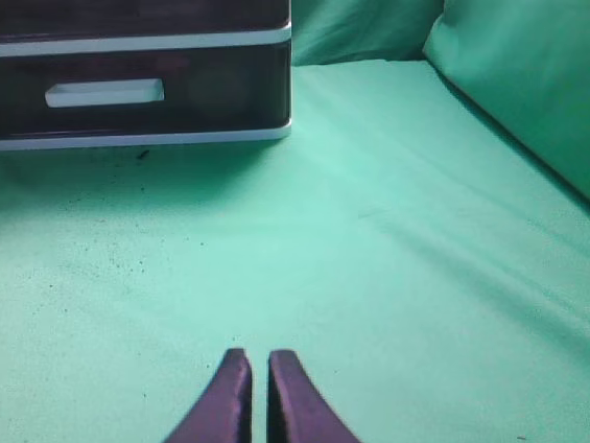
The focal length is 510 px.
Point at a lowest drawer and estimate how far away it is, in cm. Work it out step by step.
Position in the image: (113, 95)
Edges: (114, 53), (119, 137)
Size in the image = sqrt((119 - 114)^2 + (137 - 53)^2) = 84 px
Physical size: about 7.7 cm
Distance from the camera = focal length * physical size / size in the image = 510 * 7.7 / 84 = 46.8 cm
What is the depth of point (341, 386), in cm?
27.3
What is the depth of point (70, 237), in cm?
39.2
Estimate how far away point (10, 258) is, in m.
0.376
